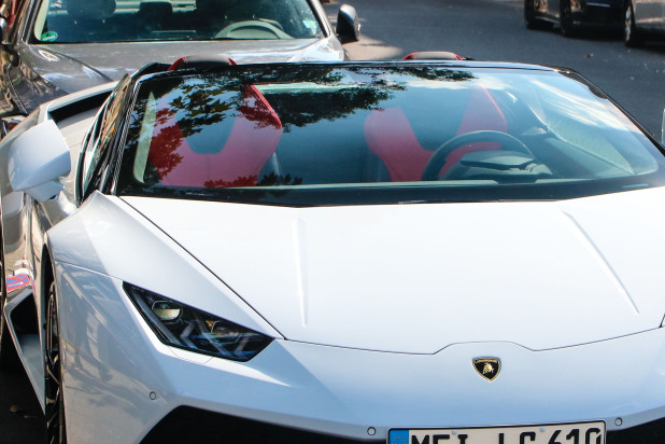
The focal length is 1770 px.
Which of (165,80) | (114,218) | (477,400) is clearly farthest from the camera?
(165,80)

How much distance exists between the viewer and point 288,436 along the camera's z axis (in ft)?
13.6

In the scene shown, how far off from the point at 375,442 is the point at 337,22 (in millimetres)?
6619

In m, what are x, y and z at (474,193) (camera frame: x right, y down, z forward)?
(0.40, -0.08, 5.00)

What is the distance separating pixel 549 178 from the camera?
521 centimetres

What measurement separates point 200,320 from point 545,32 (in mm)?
22895

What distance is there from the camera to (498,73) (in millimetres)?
5916

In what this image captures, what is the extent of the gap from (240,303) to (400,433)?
1.70ft

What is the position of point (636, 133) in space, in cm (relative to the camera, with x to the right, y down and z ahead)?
(97, -28, 559)

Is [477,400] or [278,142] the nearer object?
[477,400]

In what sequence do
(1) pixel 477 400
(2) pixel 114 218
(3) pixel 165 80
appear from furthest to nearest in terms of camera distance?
(3) pixel 165 80 → (2) pixel 114 218 → (1) pixel 477 400

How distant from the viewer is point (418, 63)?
6.05m

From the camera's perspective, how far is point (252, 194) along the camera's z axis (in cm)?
499

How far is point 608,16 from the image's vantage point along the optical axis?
978 inches

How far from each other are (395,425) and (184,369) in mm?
517

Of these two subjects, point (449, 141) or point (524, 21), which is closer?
point (449, 141)

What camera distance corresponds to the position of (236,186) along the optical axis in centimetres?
505

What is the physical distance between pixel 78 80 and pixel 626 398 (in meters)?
5.44

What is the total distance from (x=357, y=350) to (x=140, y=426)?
1.81 ft

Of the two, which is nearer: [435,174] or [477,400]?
[477,400]

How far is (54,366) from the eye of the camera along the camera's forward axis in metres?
4.93

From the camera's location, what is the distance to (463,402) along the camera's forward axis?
13.4ft

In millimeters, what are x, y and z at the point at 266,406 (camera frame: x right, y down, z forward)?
(-152, 426, 4104)
